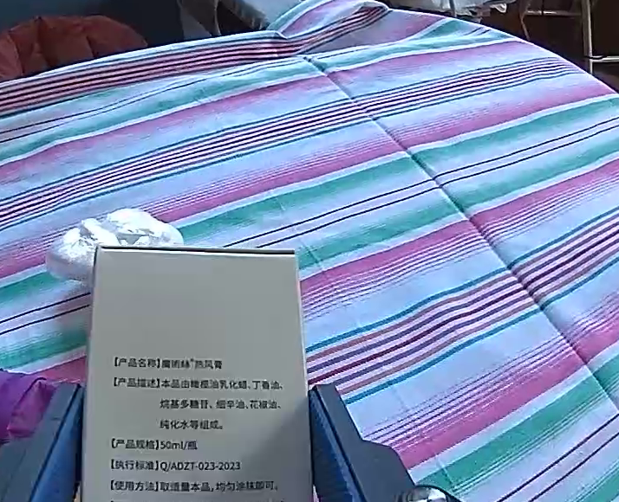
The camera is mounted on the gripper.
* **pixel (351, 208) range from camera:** 31.1 cm.
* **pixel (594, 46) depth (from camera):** 145.3 cm.
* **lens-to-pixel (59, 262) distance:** 23.3 cm.
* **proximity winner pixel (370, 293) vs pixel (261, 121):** Pixel (370, 293).
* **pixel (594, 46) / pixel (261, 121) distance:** 156.2 cm.
